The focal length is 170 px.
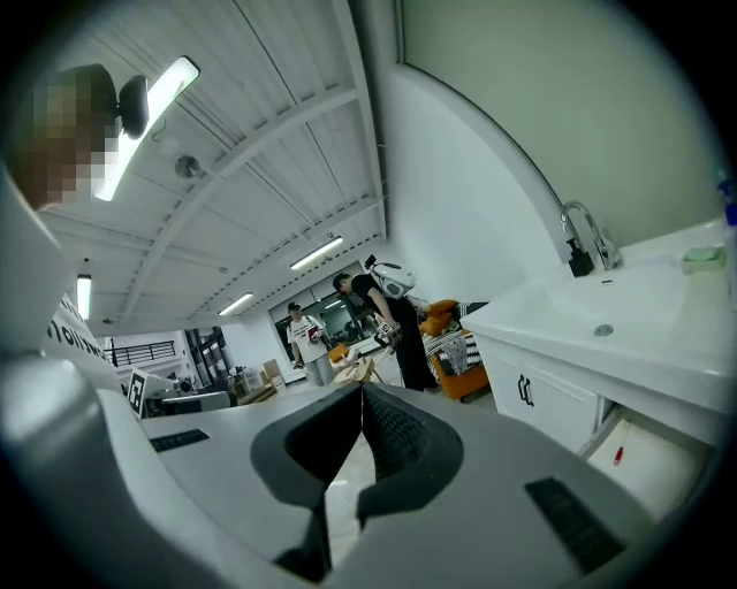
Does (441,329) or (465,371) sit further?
(441,329)

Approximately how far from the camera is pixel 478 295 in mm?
1453

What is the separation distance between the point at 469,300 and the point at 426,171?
1.340 meters

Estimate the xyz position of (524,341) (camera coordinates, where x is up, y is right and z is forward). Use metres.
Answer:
(-0.112, 0.410, 0.347)

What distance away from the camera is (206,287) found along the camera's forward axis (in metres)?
2.888

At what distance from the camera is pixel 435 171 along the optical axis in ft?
3.737

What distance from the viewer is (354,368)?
6.821 ft

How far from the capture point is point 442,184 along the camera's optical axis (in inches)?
45.45

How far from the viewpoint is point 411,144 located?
3.931ft

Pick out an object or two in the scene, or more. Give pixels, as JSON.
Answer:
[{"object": "open drawer", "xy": [656, 460]}]

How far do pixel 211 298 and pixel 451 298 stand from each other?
500.7 cm

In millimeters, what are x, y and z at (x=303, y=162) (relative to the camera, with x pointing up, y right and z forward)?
(1600, -727, 1695)

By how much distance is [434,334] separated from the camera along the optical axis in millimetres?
2037

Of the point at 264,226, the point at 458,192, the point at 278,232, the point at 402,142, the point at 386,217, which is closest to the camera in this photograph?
the point at 458,192

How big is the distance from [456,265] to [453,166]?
96.9cm

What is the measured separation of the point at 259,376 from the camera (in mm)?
4586

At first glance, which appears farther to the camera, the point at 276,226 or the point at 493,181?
the point at 276,226

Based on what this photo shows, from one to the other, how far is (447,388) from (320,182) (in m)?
2.768
